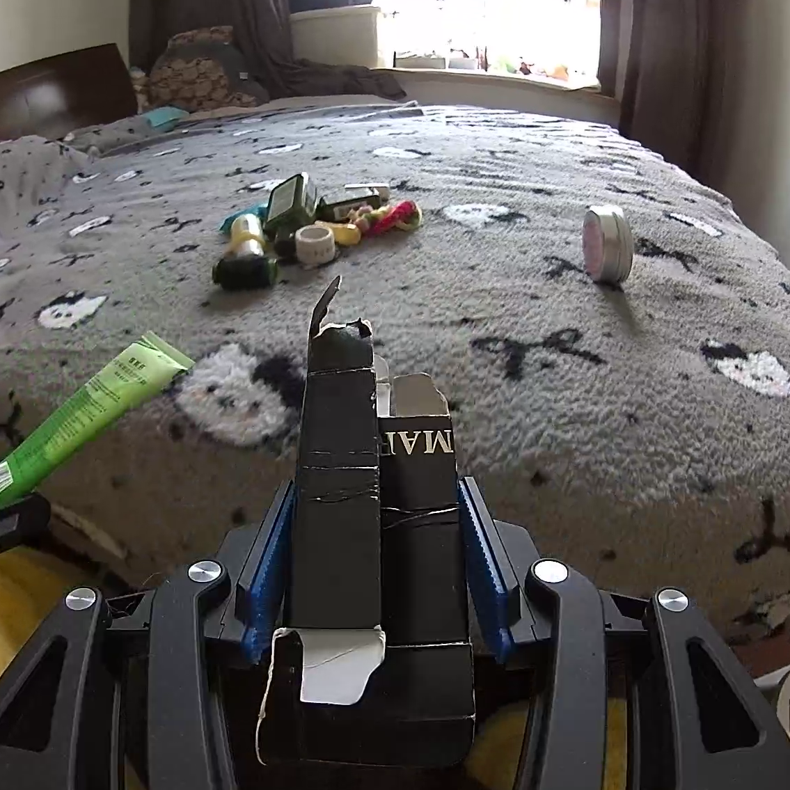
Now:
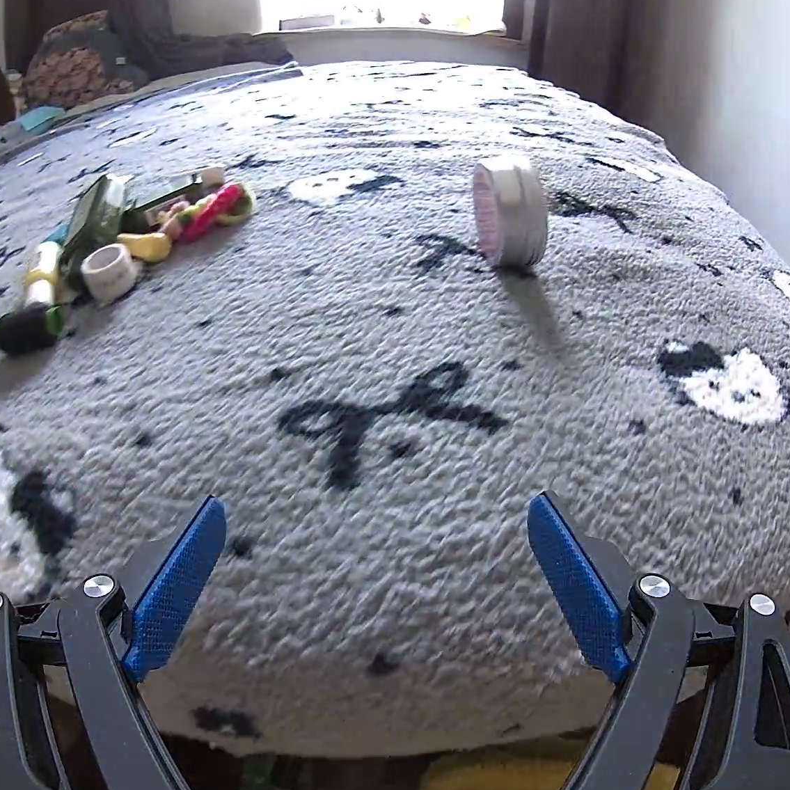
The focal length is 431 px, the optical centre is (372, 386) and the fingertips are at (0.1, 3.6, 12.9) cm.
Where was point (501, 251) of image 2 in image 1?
[600, 272]
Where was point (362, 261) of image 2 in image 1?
[509, 266]
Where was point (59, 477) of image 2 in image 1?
[304, 360]
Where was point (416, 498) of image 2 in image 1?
[557, 389]
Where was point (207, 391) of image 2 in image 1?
[419, 323]
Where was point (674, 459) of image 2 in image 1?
[707, 398]
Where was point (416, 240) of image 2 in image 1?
[543, 258]
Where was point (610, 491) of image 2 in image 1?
[666, 403]
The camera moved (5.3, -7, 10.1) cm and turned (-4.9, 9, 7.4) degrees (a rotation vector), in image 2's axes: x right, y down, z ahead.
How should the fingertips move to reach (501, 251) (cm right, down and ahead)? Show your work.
In image 1: (600, 272)
Lens distortion: too large to triangulate
Depth ≈ 22.2 cm
Right of the camera ≈ 7.1 cm
Down from the camera ≈ -7.5 cm
Offset = (right, down, depth) - fingertips = (7.1, -7.5, 22.2) - (0.1, 3.6, 12.9) = (7.0, -11.1, 9.3) cm
Would closing now pinch that exact spot? no
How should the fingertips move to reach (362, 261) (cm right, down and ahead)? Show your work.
In image 1: (509, 266)
Lens distortion: too large to triangulate
Depth ≈ 24.7 cm
Right of the camera ≈ -0.6 cm
Down from the camera ≈ -7.4 cm
Offset = (right, down, depth) - fingertips = (-0.6, -7.4, 24.7) - (0.1, 3.6, 12.9) = (-0.7, -11.0, 11.8) cm
Would closing now pinch that exact spot? no
